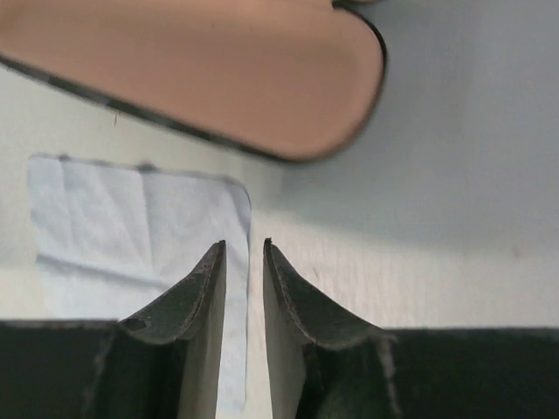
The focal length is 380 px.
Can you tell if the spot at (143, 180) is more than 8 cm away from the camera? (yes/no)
Yes.
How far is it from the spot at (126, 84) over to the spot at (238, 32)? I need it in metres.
0.05 m.
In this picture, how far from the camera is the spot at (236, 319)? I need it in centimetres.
19 cm.
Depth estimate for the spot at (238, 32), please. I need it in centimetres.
14 cm.
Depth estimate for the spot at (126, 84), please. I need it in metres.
0.13 m.
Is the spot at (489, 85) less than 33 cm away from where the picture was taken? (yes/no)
Yes.
